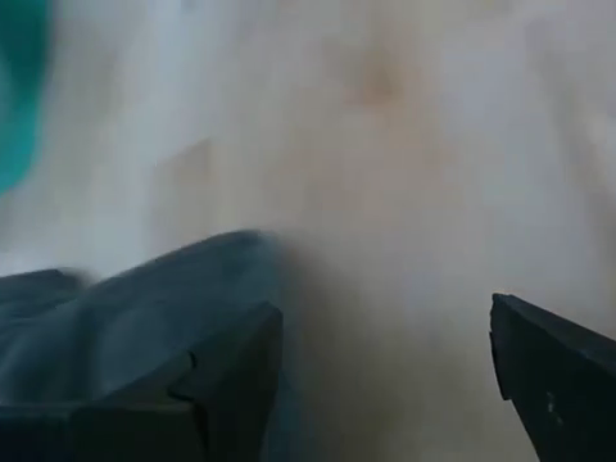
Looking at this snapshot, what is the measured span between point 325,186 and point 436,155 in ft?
0.14

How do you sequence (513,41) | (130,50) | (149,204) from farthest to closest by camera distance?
(130,50) → (149,204) → (513,41)

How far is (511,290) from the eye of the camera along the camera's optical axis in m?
0.11

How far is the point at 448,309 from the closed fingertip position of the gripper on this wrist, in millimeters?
25

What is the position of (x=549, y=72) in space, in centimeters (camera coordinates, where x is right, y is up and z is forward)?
(7.3, 4.8, 11.9)

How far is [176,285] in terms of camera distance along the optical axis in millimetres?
168

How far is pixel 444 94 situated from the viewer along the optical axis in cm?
13.7

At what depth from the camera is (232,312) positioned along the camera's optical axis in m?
0.15

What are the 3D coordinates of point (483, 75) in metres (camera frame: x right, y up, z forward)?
(0.057, 0.051, 0.130)

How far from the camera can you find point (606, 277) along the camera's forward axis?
3.89 inches

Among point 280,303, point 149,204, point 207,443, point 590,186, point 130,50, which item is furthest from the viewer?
point 130,50

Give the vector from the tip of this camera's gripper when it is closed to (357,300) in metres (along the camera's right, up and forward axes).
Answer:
(-0.003, -0.003, 0.030)

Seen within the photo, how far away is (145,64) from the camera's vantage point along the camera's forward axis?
25.0cm

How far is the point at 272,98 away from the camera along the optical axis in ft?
0.60

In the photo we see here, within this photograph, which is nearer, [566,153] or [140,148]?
[566,153]

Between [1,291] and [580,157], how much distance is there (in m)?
0.26

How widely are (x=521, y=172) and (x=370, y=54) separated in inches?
3.00

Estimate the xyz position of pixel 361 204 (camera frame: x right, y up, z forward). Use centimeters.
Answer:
(1.9, 0.9, 14.6)

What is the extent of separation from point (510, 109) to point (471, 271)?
5.1 centimetres

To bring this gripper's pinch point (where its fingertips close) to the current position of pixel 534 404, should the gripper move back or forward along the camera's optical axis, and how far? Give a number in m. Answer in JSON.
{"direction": "back", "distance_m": 0.027}

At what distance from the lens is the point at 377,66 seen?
0.15 m

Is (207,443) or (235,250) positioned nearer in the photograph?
(207,443)

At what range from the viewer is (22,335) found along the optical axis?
181 mm

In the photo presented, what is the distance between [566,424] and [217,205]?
0.15 meters

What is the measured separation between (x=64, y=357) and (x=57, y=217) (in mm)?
129

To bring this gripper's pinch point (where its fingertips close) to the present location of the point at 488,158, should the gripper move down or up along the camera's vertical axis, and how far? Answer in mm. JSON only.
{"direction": "up", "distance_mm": 42}
